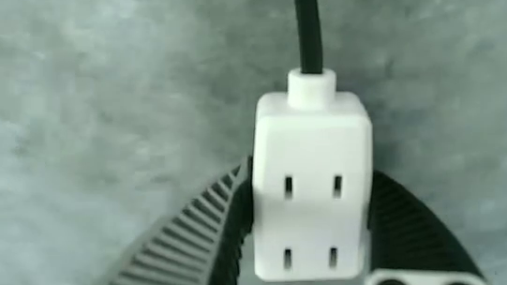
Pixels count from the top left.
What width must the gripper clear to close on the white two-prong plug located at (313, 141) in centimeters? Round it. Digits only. 3
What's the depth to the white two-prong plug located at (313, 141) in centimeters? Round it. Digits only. 9
